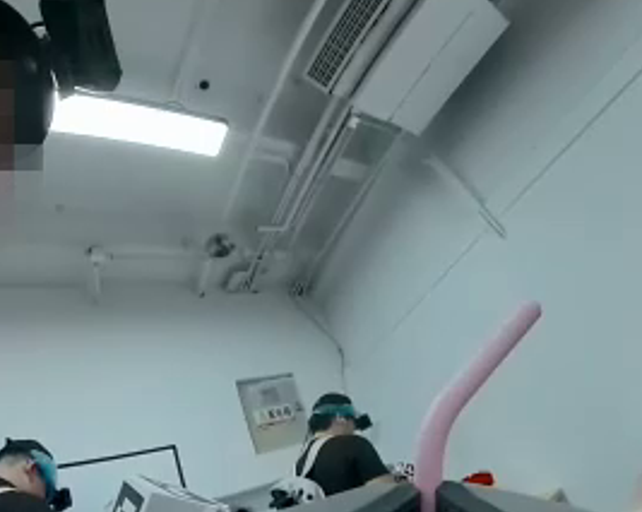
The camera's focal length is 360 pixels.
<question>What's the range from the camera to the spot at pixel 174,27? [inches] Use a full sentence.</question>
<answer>The distance between the lens and the spot at pixel 174,27 is 61.6 in.</answer>
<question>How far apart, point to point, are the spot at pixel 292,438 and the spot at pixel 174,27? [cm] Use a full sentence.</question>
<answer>The segment joining the spot at pixel 292,438 and the spot at pixel 174,27 has a length of 216.9 cm.</answer>
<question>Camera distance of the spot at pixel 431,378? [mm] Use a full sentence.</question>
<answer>The estimated depth of the spot at pixel 431,378 from the camera is 1841 mm.</answer>
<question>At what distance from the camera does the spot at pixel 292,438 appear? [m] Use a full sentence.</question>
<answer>The depth of the spot at pixel 292,438 is 1.993 m.</answer>
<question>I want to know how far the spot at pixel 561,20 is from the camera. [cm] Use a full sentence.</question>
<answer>Measured from the camera, the spot at pixel 561,20 is 135.3 cm away.</answer>
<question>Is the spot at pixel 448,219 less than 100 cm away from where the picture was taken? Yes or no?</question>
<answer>No</answer>
